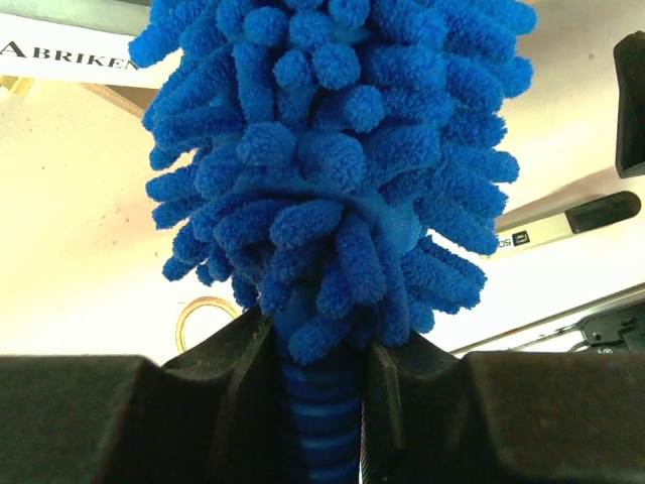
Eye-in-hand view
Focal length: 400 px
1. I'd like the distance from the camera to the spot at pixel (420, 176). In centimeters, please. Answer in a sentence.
The range from the camera to the spot at pixel (420, 176) is 9.5 centimeters.
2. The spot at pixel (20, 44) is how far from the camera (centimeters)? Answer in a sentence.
The spot at pixel (20, 44) lies at roughly 14.8 centimeters from the camera.
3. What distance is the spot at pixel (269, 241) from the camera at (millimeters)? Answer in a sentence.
The distance from the camera to the spot at pixel (269, 241) is 101 millimeters.
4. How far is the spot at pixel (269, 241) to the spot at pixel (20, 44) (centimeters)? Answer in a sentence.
The spot at pixel (269, 241) and the spot at pixel (20, 44) sit about 13.3 centimeters from each other.
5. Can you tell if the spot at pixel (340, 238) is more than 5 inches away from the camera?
no
